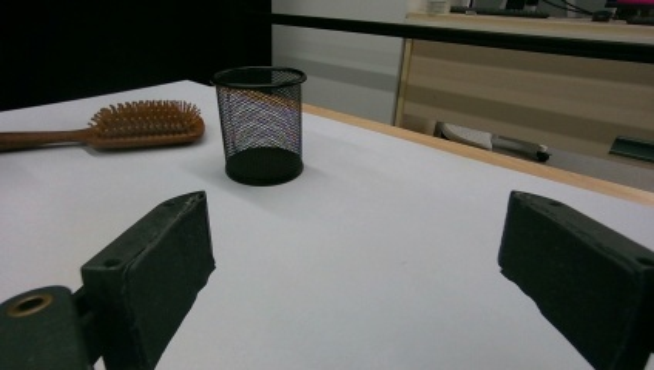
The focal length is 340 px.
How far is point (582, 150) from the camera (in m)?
1.19
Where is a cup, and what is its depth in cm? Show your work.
Location: (261, 122)
Opposite edges: (221, 126), (301, 126)
Apparent size = 301 - 221 = 80 px
True size: about 7.5 cm
Depth = focal length * true size / apparent size = 340 * 7.5 / 80 = 31.9 cm
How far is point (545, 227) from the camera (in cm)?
8.0
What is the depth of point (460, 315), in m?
0.20
